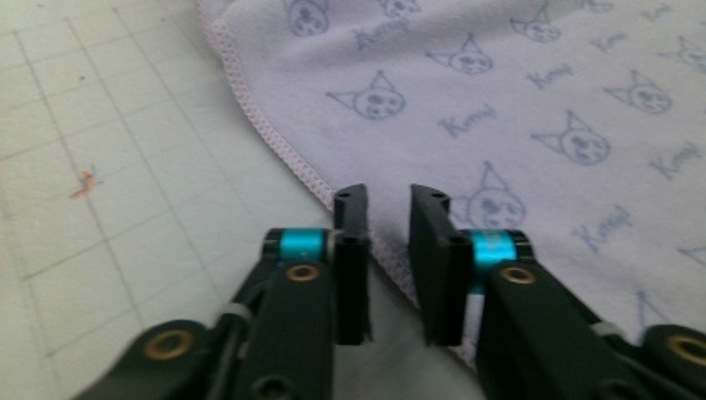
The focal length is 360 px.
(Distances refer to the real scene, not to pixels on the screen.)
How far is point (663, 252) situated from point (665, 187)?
0.121 ft

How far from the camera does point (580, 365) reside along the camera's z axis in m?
0.05

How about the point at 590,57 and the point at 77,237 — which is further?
the point at 590,57

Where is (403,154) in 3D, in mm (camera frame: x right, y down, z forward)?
(18, -16, 126)

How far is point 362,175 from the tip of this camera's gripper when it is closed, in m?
0.02

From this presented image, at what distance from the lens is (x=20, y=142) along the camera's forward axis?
0.404ft

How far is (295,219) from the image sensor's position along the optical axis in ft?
0.37

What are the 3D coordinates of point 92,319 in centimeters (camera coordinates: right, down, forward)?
(-6.9, 3.2, 9.5)

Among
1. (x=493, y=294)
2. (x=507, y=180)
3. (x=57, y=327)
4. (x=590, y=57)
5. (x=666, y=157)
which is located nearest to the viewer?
(x=493, y=294)

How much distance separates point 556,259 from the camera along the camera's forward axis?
0.10 meters

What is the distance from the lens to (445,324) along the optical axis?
77mm

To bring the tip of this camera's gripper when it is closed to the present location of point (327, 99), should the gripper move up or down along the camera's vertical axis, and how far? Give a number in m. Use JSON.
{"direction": "up", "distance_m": 0.046}

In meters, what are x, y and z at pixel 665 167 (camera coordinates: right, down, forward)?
(0.125, -0.013, 0.144)

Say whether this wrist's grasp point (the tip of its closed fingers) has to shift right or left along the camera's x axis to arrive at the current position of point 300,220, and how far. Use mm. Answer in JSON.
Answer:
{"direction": "left", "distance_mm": 26}

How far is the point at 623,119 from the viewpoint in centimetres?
16.3

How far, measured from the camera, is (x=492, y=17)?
0.592 ft

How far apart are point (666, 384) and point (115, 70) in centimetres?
18.8

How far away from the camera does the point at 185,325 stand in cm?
5.9

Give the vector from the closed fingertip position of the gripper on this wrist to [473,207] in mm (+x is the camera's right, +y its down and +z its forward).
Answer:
(28, -5, 1)

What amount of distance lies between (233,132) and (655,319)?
0.14 m

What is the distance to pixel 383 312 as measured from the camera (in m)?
0.10

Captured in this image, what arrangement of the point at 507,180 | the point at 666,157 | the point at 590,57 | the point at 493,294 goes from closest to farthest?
the point at 493,294
the point at 507,180
the point at 666,157
the point at 590,57

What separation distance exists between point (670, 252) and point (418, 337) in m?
0.09

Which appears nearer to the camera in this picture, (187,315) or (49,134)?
(187,315)

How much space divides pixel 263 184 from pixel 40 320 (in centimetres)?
7.0

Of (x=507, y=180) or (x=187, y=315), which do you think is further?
(x=507, y=180)

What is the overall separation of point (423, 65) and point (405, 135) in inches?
1.99
